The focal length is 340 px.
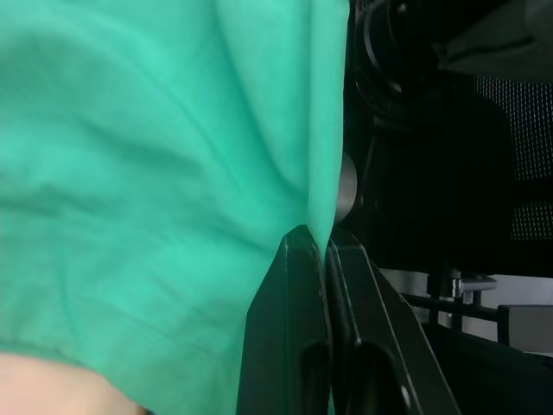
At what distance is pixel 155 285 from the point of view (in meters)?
0.10

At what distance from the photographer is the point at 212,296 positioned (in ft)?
0.33

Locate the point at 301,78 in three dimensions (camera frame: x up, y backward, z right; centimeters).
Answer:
(3.3, -8.7, 0.7)

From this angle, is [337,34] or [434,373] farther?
[337,34]

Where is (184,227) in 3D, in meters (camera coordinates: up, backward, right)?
(-0.006, -0.105, -0.028)

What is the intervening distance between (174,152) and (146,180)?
1.4cm

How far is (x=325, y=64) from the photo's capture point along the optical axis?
0.08m

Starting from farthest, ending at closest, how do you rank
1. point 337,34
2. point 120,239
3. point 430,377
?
point 120,239, point 337,34, point 430,377

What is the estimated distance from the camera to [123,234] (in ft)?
0.35

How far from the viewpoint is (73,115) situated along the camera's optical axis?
0.335 ft

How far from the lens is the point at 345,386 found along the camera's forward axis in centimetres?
6.2

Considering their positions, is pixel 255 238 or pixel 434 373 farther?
pixel 255 238

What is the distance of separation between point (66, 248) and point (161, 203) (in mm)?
36

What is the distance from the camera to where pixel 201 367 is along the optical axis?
0.330 feet

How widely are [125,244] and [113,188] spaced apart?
1.8 cm

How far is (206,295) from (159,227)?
26 millimetres

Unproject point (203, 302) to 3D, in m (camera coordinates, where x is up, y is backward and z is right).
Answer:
(-0.028, -0.102, -0.022)

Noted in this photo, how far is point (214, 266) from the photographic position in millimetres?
102

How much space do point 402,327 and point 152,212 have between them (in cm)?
7.9

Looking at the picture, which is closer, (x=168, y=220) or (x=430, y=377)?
(x=430, y=377)

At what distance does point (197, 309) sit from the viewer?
0.10 m

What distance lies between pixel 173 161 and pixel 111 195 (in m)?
0.02

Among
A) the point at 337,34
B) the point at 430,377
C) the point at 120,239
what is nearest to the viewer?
the point at 430,377
